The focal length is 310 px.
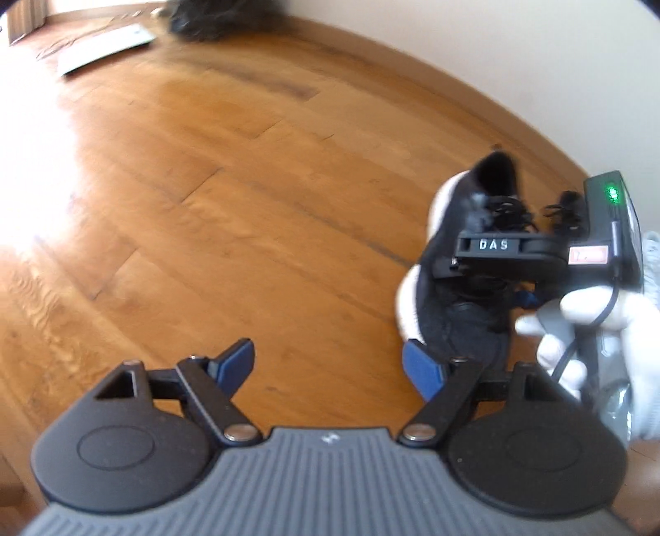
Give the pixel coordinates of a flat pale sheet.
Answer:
[107,49]

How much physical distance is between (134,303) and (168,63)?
0.529 meters

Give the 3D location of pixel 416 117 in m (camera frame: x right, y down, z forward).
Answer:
(0.154, -0.290, 0.498)

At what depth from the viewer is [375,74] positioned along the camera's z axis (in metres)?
0.559

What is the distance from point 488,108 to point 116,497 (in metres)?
0.751

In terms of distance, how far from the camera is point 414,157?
43.3 cm

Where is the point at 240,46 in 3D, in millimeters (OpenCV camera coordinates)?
(-205, -508, 522)

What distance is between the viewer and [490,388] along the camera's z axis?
0.083 metres

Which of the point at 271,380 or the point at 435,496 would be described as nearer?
the point at 435,496

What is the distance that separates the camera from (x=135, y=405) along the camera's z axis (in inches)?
2.43

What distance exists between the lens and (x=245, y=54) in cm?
50.7

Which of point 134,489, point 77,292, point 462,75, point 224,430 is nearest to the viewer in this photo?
point 134,489

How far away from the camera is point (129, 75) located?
41.9cm

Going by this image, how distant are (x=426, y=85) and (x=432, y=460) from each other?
0.719m

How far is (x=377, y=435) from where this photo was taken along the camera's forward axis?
6.1cm

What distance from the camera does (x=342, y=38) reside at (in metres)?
0.561

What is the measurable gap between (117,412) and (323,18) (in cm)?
80.3

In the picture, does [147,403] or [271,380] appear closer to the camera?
[147,403]
